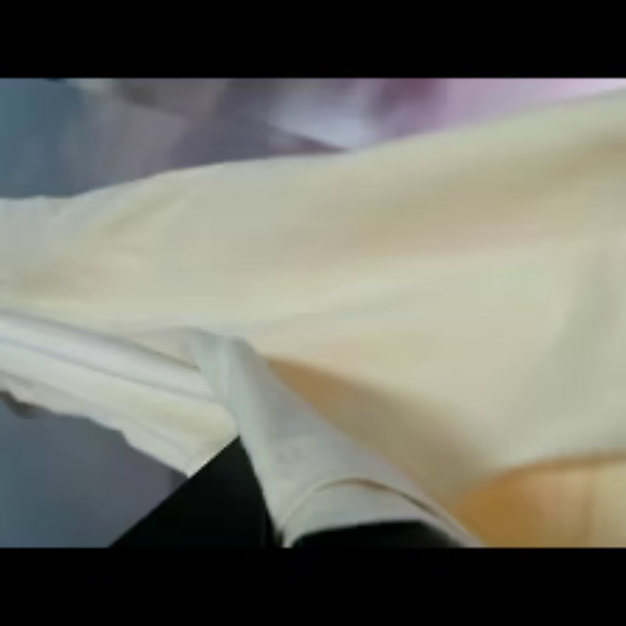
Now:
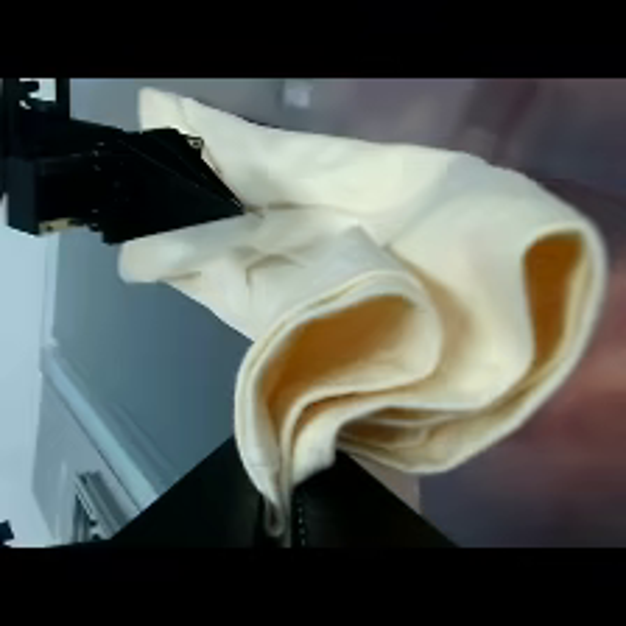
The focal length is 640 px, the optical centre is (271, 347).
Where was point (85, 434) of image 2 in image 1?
out of view
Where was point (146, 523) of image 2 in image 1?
on the gripper
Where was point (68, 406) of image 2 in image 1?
out of view
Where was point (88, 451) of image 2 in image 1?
out of view
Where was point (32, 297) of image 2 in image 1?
out of view
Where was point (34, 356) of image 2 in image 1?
out of view
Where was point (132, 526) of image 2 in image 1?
on the gripper
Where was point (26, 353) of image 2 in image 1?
out of view
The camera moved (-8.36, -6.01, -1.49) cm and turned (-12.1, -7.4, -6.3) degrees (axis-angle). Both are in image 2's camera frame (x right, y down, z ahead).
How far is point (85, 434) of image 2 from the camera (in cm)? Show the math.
Same point in image 1: out of view, so can't triangulate
Depth by eye ≈ 95.9 cm
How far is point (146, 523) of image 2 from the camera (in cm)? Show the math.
Same point in image 1: it moves with the camera, so can't triangulate
Depth by eye ≈ 14.2 cm
